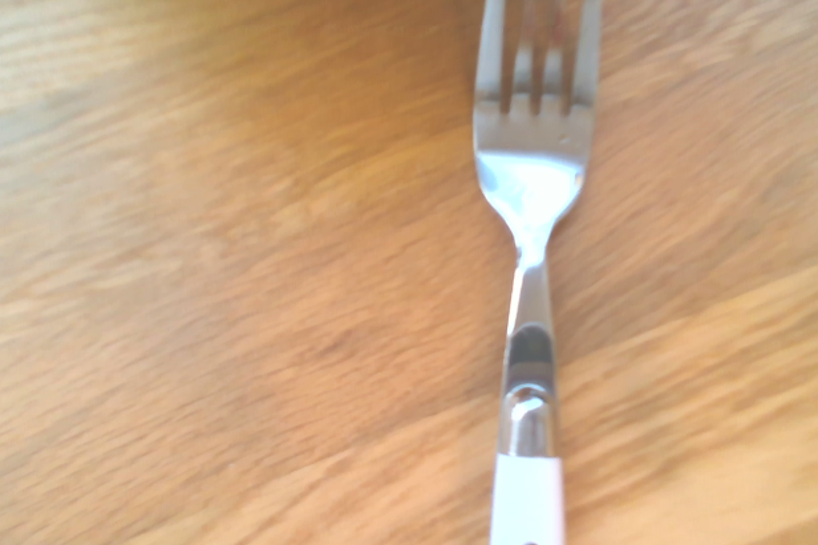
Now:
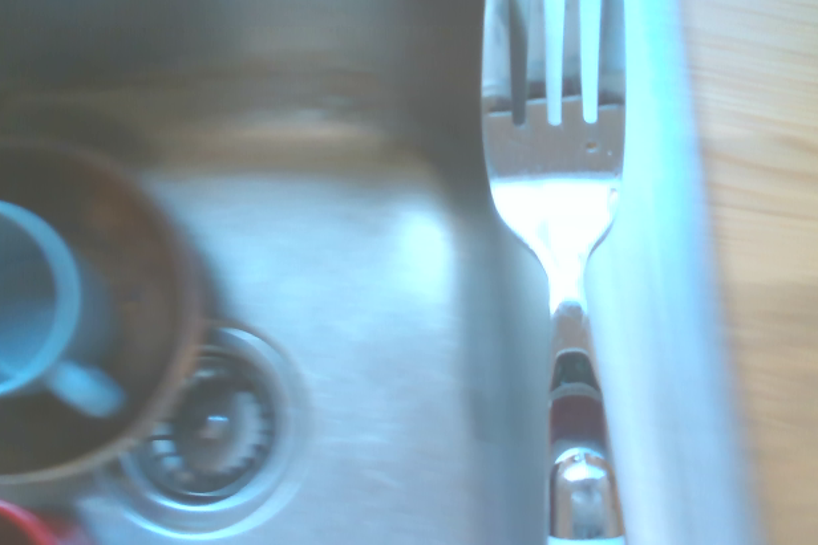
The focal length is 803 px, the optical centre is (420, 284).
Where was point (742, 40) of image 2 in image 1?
out of view
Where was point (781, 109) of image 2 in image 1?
out of view
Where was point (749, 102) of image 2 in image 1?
out of view
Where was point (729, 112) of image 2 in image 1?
out of view
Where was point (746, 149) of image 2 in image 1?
out of view
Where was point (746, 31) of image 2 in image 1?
out of view
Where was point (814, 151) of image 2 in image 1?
out of view
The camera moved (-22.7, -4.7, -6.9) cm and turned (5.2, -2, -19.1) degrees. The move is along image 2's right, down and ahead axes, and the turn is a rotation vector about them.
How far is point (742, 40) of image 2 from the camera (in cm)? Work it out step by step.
In image 1: out of view, so can't triangulate
Estimated depth ~ 27.8 cm
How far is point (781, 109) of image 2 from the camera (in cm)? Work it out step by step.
In image 1: out of view, so can't triangulate
Estimated depth ~ 27.5 cm
